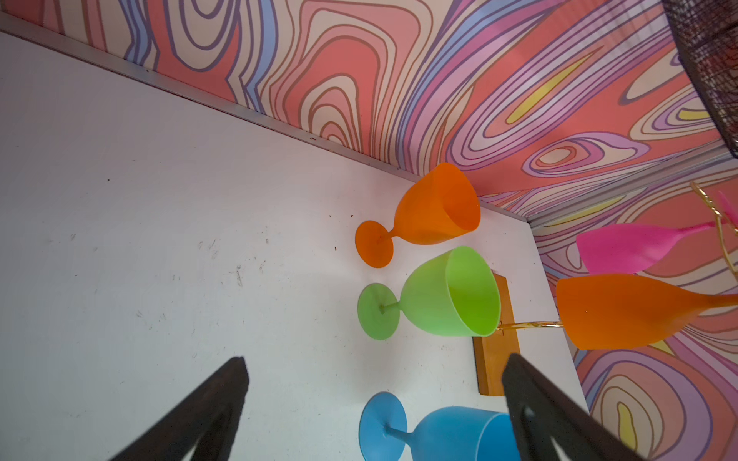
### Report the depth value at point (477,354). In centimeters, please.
around 46.4 cm

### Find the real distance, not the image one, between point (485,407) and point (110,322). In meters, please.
around 0.519 m

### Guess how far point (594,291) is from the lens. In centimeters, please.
around 30.5 cm

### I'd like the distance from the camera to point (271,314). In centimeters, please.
around 29.9 cm

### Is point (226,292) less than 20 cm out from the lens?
no

